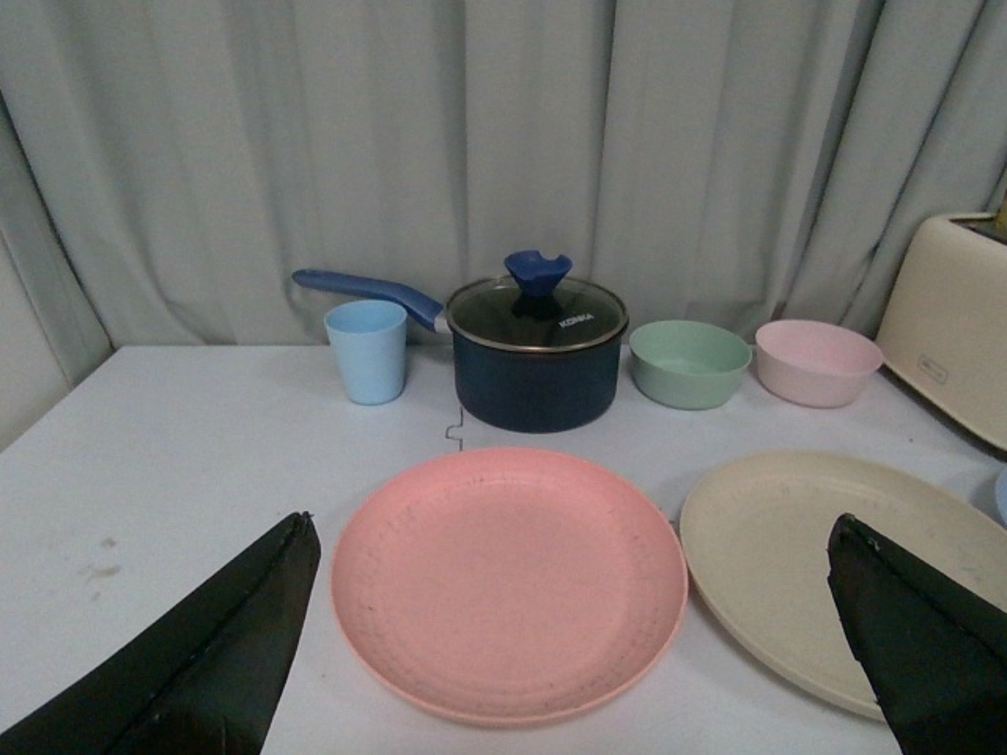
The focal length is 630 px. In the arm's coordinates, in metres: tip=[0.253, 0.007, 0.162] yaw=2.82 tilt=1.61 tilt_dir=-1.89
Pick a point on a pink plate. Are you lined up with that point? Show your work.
Pink plate: pixel (507, 582)
Where the gripper would land if lowered straight down: below the picture
Offset right in the picture: about -0.001 m
Offset up in the picture: about 0.231 m
Picture right, in the arm's axes = (cos(yaw), sin(yaw)) = (cos(2.82), sin(2.82)) = (-0.949, 0.316)
Picture up, in the arm's axes = (-sin(yaw), cos(yaw)) = (-0.316, -0.949)
Move = offset right * picture right + offset up * picture up = -0.001 * (-0.949, 0.316) + 0.231 * (-0.316, -0.949) = (-0.072, -0.220) m
Goal = tip + move = (0.253, 0.007) + (-0.072, -0.220) = (0.181, -0.213) m
Length of the move = sqrt((-0.072)^2 + (-0.220)^2) = 0.231 m
Lined up (within 0.02 m)? 0.231 >= 0.02, so no
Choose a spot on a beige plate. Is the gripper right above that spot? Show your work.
Beige plate: pixel (785, 549)
Where the gripper would land if lowered straight down: below the picture
Offset right in the picture: about 0.193 m
Offset up in the picture: about 0.253 m
Picture right, in the arm's axes = (cos(yaw), sin(yaw)) = (cos(2.82), sin(2.82)) = (-0.949, 0.316)
Picture up, in the arm's axes = (-sin(yaw), cos(yaw)) = (-0.316, -0.949)
Move = offset right * picture right + offset up * picture up = 0.193 * (-0.949, 0.316) + 0.253 * (-0.316, -0.949) = (-0.263, -0.179) m
Goal = tip + move = (0.253, 0.007) + (-0.263, -0.179) = (-0.010, -0.172) m
Length of the move = sqrt((-0.263)^2 + (-0.179)^2) = 0.318 m
Lined up (within 0.02 m)? 0.318 >= 0.02, so no
